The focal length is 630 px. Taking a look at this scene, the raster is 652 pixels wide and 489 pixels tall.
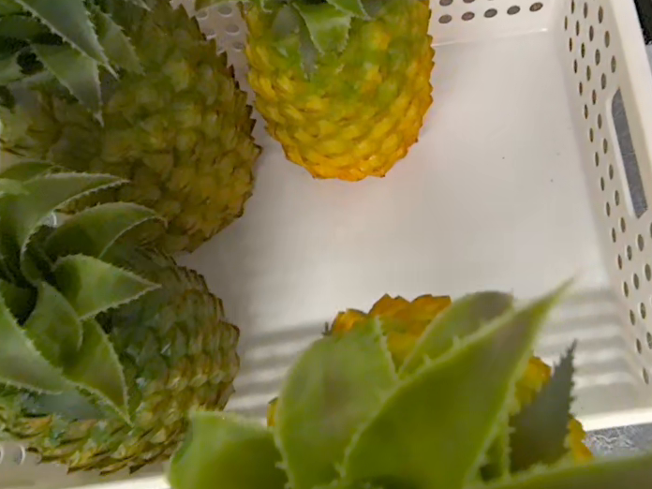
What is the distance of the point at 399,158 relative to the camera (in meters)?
0.36

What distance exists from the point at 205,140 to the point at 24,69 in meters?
0.09

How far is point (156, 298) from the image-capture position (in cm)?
26.6

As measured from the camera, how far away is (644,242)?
11.63 inches

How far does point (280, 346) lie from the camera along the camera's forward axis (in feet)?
1.21

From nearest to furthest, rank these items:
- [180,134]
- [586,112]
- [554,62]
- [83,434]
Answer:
[83,434] < [180,134] < [586,112] < [554,62]

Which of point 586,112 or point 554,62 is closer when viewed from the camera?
point 586,112

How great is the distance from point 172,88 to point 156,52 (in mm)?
16

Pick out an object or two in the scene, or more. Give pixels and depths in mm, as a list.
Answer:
- basket (645,178): 290 mm

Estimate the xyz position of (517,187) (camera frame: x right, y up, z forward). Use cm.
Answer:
(11.9, 3.2, 37.2)

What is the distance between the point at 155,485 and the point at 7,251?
0.394 ft

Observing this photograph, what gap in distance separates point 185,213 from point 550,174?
0.21 metres

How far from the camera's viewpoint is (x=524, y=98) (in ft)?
1.27

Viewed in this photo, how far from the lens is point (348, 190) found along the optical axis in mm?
388

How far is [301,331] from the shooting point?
14.49 inches

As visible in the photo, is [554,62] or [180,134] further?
[554,62]

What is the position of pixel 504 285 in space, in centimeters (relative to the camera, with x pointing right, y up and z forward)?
(10.6, -2.2, 35.6)

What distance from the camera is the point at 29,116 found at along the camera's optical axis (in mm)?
269
